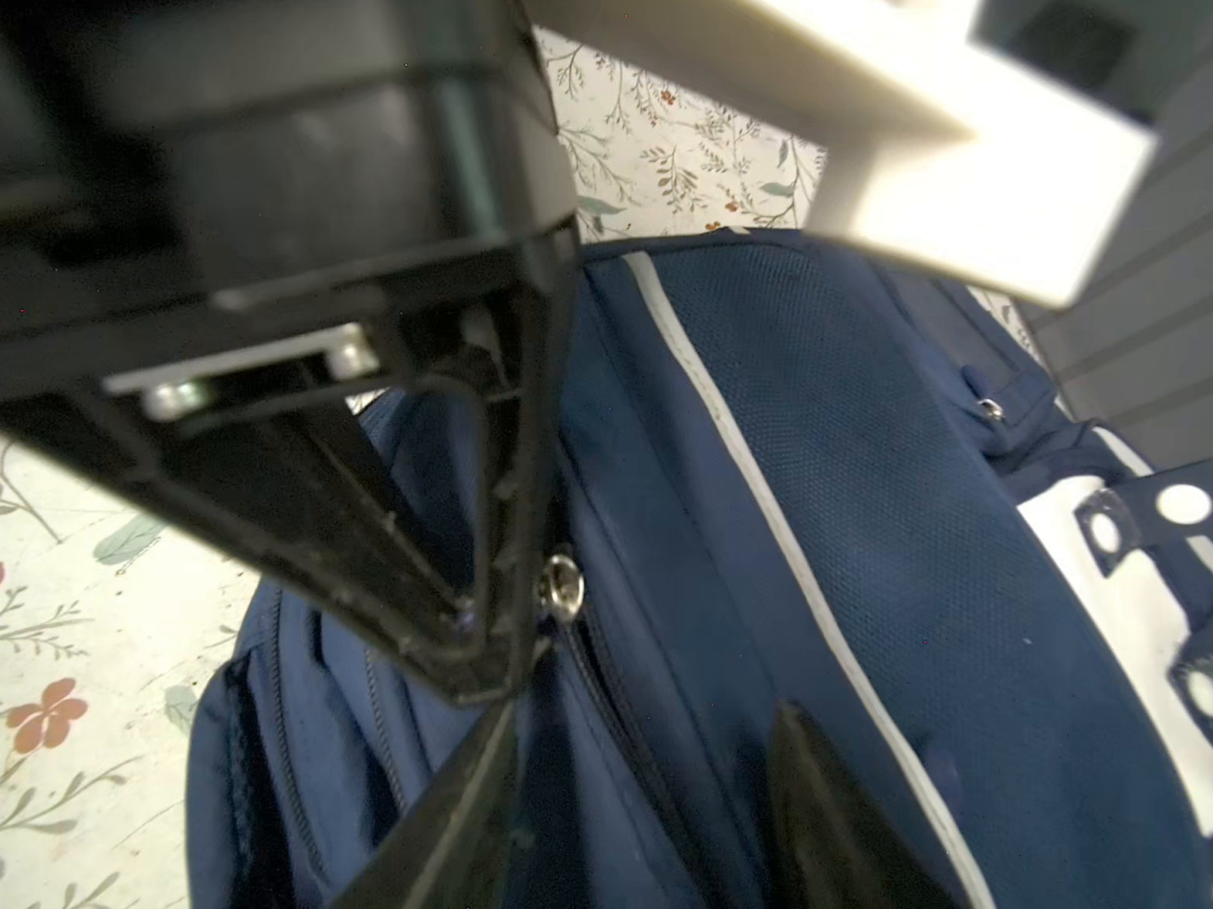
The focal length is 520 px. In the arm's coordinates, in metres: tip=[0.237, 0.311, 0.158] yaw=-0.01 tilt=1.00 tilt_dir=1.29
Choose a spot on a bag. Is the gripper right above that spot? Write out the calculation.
Bag: at (837, 501)
Where the gripper would land: (627, 730)
Error right in the image ~ 0.063 m
Error up in the image ~ 0.053 m
Image right, in the arm's axes = (cos(yaw), sin(yaw)) = (cos(-0.01), sin(-0.01)) = (1.000, -0.010)
Image up, in the arm's axes = (-sin(yaw), cos(yaw)) = (0.010, 1.000)
Move = error right * image right + error up * image up = 0.063 * (1.000, -0.010) + 0.053 * (0.010, 1.000) = (0.064, 0.052) m
Target = tip + move = (0.237, 0.311) + (0.064, 0.052) = (0.301, 0.363) m
Length of the move = sqrt(0.064**2 + 0.052**2) = 0.082 m
Lined up (within 0.02 m)? 0.082 >= 0.02, so no
